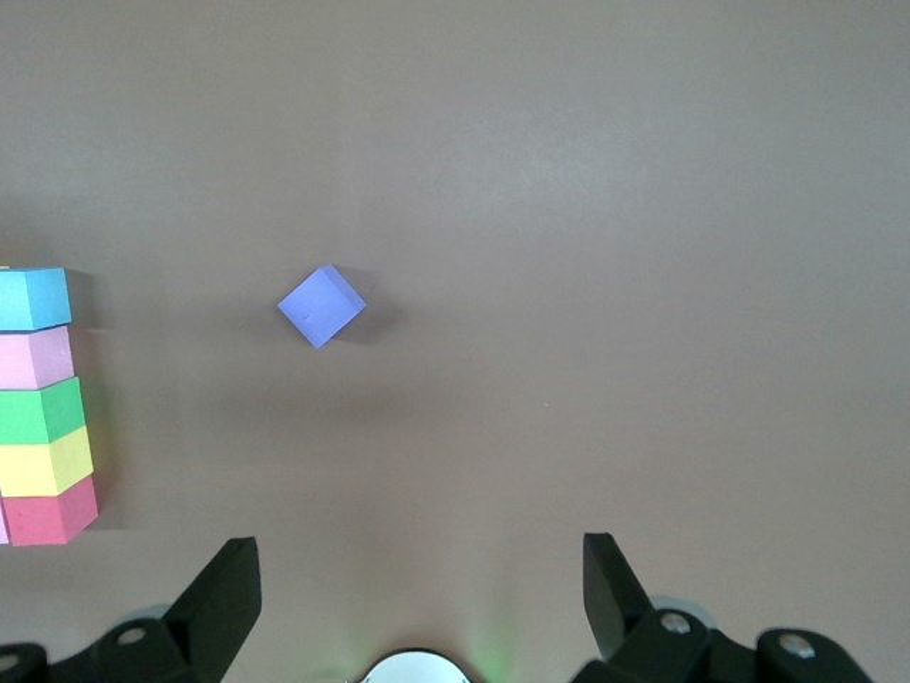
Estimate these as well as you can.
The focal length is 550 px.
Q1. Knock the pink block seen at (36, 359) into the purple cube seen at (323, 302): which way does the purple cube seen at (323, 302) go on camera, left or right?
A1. Right.

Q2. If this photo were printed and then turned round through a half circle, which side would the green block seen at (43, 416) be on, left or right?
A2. Right.

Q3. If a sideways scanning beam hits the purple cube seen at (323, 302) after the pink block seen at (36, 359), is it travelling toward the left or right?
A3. Right.

